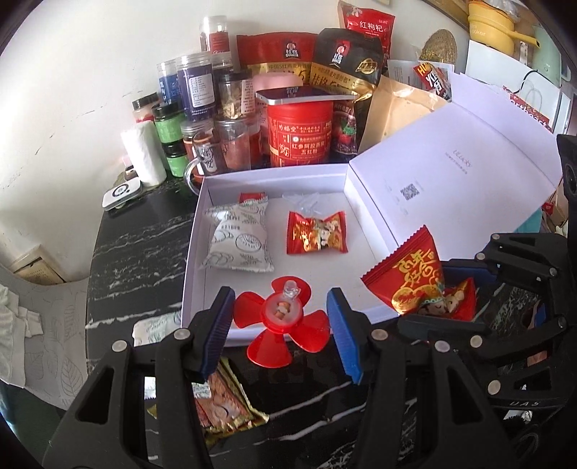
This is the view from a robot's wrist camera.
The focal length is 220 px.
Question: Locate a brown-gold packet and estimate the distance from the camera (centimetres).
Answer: column 223, row 404, 15.0 cm

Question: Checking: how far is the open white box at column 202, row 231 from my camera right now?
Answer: 26.6 cm

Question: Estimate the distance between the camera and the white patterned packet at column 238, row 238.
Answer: 25.1 cm

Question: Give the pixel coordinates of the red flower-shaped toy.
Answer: column 285, row 317

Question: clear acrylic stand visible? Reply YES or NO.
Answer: NO

